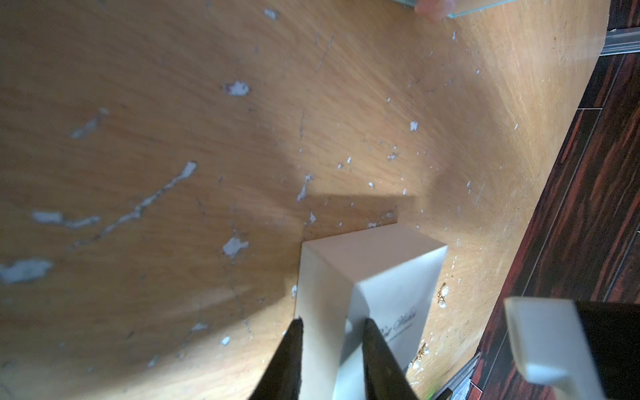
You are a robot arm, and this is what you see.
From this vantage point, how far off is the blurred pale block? 88 mm
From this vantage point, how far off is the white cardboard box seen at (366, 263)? 96 mm
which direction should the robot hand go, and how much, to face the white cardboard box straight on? 18 mm right; 22 mm up
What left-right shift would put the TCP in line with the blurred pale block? 86 mm right
